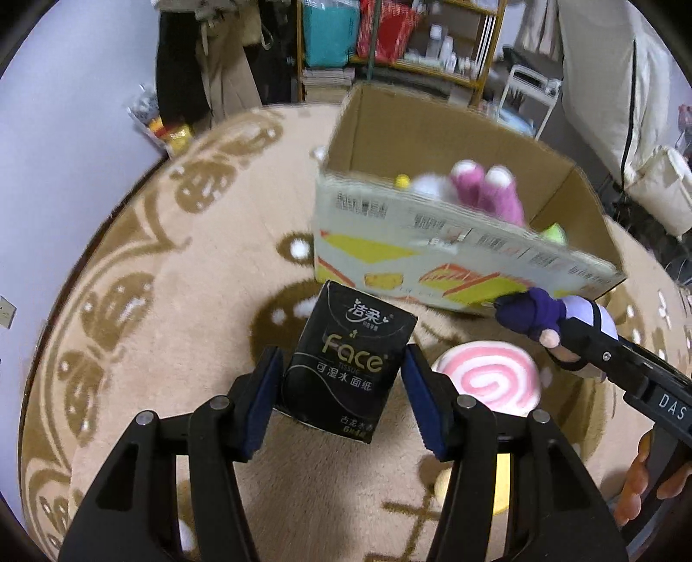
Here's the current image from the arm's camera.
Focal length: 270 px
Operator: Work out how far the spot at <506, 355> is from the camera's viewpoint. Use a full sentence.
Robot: From the look of it, the spot at <506, 355> is 141 millimeters from the camera.
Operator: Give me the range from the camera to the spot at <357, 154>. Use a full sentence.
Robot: The spot at <357, 154> is at a depth of 249 millimeters.
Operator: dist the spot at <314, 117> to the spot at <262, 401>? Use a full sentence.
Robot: Between the spot at <314, 117> and the spot at <262, 401>, the distance is 432 millimeters.
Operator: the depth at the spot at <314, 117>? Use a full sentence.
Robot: The camera sees the spot at <314, 117> at a depth of 380 millimeters.
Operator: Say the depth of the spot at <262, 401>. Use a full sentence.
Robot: The image puts the spot at <262, 401> at a depth of 84 millimeters.
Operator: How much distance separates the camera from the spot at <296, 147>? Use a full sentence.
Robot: The z-distance from the camera to the spot at <296, 147> is 323 millimeters.
